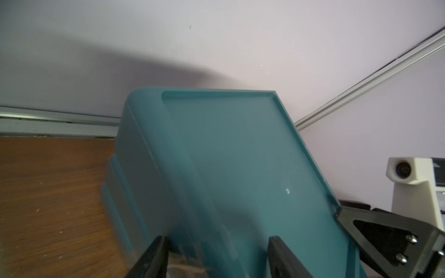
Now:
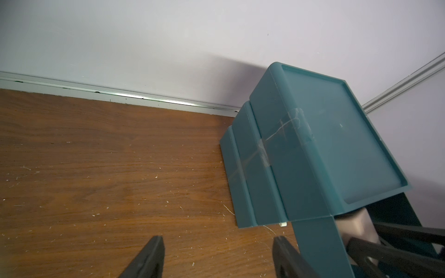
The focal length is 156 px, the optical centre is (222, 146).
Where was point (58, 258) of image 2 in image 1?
out of view
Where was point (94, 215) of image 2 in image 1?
out of view
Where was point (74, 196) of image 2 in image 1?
out of view
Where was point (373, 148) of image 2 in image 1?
[334, 221]
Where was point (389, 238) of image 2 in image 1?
moved
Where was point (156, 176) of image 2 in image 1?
out of view
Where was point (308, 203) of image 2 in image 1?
out of view
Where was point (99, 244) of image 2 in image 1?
out of view
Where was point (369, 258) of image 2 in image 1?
moved
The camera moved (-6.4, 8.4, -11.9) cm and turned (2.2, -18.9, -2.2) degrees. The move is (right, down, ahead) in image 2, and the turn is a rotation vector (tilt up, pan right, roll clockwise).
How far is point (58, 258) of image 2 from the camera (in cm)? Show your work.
Match in image 1: out of view, so can't triangulate
Depth: about 22.3 cm
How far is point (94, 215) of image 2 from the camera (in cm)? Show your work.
Match in image 1: out of view, so can't triangulate
Depth: about 25.7 cm
